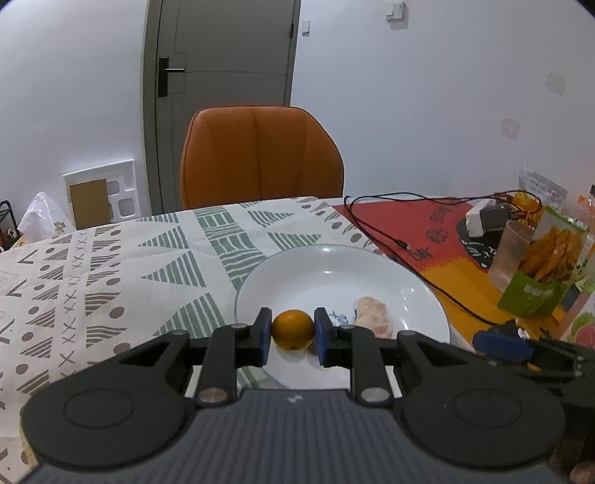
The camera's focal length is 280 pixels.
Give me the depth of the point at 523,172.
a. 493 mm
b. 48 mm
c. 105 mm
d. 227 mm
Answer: a
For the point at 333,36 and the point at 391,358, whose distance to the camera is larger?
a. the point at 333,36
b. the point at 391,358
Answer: a
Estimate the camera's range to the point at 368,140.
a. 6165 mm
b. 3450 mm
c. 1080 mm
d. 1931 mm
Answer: c
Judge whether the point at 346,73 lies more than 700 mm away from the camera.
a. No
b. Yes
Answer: b
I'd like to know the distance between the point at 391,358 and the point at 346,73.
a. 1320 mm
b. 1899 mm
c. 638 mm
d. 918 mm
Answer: a
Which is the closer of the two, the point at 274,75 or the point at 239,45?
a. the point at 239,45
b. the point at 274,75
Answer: a
